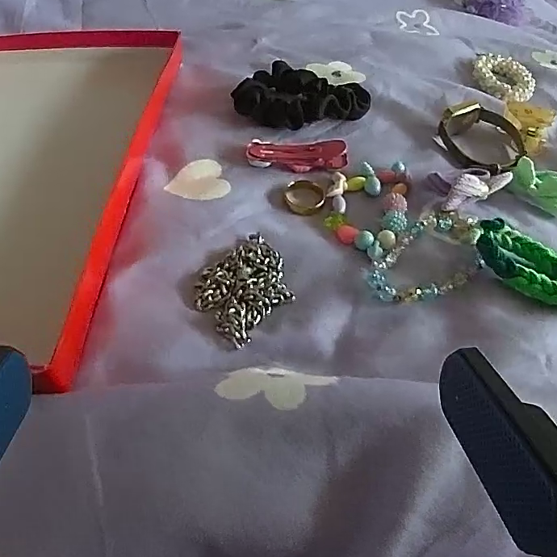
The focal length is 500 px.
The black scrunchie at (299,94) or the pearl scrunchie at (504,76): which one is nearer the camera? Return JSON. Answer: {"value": "black scrunchie"}
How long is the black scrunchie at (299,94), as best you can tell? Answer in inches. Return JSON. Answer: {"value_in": 3.3}
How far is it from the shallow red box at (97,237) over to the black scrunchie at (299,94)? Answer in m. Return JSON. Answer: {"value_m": 0.171}
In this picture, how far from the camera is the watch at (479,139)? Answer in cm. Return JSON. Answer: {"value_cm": 31.6}
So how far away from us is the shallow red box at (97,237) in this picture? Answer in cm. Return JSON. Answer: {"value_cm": 21.7}
